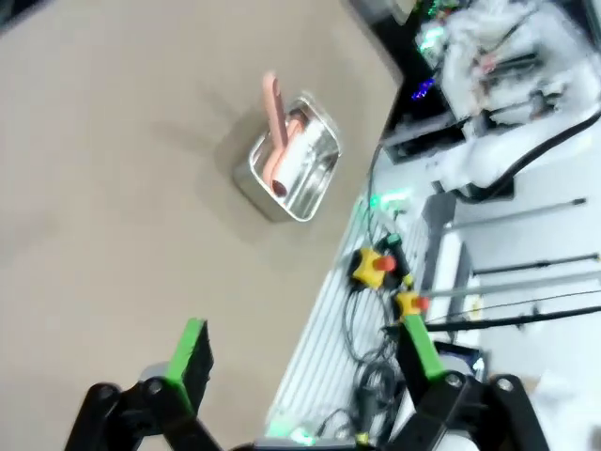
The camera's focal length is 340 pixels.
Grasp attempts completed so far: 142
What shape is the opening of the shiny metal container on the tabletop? Rectangular with rounded corners
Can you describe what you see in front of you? I see a tan tabletop with a shiny metal container holding some pinkish items. To the right there are cables, yellow boxes with red buttons and other equipment. My black gripper fingers with green pads are at the bottom.
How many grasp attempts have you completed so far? I have completed 142 grasp attempts so far.
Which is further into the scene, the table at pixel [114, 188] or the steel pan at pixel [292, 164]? the steel pan
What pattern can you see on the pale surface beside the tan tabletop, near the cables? Parallel lines or grooves
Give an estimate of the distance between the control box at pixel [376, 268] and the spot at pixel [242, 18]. 62.5 centimetres
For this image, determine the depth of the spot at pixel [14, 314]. 24.1 centimetres
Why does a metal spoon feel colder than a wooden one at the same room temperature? Metal conducts heat away from your hand faster than wood does.
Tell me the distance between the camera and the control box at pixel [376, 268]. 81.9 centimetres
